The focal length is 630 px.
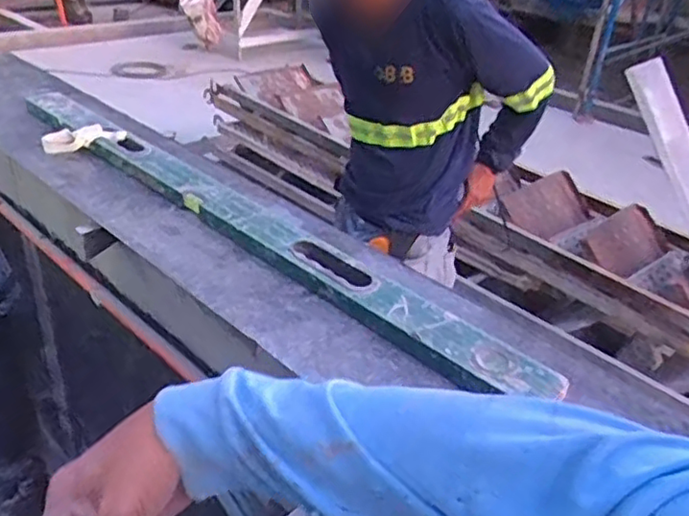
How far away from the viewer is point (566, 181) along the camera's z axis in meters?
2.439

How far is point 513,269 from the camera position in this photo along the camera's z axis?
2191mm

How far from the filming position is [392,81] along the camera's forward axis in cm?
143.2

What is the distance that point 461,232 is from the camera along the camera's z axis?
7.352ft

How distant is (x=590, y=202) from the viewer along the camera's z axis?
2388 mm

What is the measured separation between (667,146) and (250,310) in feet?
6.054

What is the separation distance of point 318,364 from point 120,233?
1.096ft

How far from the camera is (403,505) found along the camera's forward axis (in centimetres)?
33.2

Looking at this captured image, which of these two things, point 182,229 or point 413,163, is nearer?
point 182,229

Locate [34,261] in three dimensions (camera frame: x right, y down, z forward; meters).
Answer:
(-0.600, 0.006, 1.220)

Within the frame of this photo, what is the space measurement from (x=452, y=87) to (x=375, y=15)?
0.749ft

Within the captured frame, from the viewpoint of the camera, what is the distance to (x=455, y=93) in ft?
4.696

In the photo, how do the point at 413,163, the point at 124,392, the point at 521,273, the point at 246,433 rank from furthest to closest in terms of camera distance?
the point at 521,273 > the point at 413,163 > the point at 124,392 > the point at 246,433

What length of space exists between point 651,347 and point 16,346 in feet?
6.294

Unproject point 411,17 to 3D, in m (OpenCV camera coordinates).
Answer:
(0.140, -0.505, 1.327)

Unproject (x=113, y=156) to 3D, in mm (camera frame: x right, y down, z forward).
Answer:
(-350, -154, 959)

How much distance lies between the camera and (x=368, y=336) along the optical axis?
633 mm

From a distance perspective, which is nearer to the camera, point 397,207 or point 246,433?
point 246,433

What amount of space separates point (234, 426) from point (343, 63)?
1273 millimetres

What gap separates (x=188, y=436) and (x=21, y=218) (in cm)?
90.9

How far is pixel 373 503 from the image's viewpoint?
347 millimetres

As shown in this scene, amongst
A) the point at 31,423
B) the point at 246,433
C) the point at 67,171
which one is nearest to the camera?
the point at 246,433

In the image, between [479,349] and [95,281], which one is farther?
[95,281]
